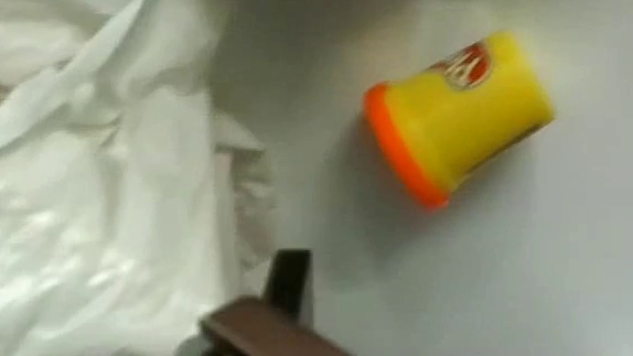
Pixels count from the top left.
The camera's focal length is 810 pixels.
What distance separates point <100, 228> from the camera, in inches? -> About 7.9 in from the camera.
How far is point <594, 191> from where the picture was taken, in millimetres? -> About 333 mm from the camera.
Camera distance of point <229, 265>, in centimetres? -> The camera is 23.1 cm from point <229, 265>.
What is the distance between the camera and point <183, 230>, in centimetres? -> I'd estimate 21.6 cm.
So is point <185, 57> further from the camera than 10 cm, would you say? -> Yes.
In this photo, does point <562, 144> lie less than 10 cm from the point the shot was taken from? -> No.
